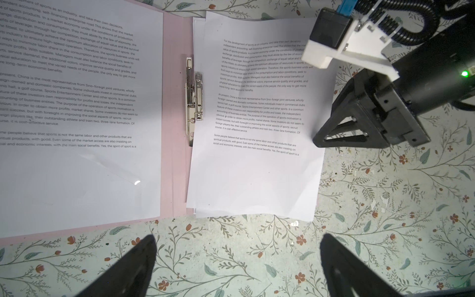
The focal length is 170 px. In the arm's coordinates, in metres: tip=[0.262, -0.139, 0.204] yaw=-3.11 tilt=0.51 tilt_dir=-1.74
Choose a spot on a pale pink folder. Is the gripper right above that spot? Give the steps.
Pale pink folder: pixel (176, 129)
Going straight down, the gripper lands at: (223, 184)
Gap right in the image: about -0.076 m
Gap up in the image: about 0.086 m
Image right, in the arm's axes = (cos(yaw), sin(yaw)) = (cos(-3.11), sin(-3.11)) = (-1.000, -0.032)
Image up, in the arm's axes = (-sin(yaw), cos(yaw)) = (0.032, -1.000)
Move = gap right * image right + gap up * image up = -0.076 * (-1.000, -0.032) + 0.086 * (0.032, -1.000) = (0.079, -0.084) m
Target = tip + move = (0.262, -0.139) + (0.079, -0.084) = (0.341, -0.223) m
Length of the move = sqrt(0.079^2 + (-0.084)^2) = 0.115 m
Lined up (within 0.02 m)? 0.115 >= 0.02, so no
